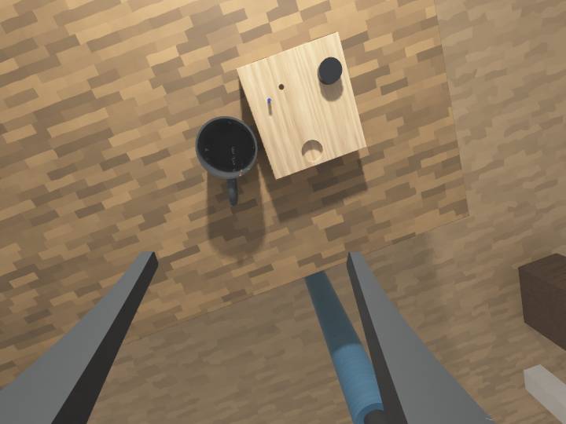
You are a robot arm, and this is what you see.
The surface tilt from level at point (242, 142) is 0 degrees.
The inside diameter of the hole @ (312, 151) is 30 mm.
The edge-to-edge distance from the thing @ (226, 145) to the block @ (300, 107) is 7 mm.
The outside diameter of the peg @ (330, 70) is 29 mm.
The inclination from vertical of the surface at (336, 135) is 90 degrees.
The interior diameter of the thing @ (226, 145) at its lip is 70 mm.
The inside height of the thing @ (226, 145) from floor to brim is 58 mm.
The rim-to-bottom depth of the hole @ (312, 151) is 7 mm.
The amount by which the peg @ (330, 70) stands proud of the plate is 12 mm.
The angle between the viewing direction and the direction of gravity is 16 degrees.
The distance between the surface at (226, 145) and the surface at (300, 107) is 118 mm.
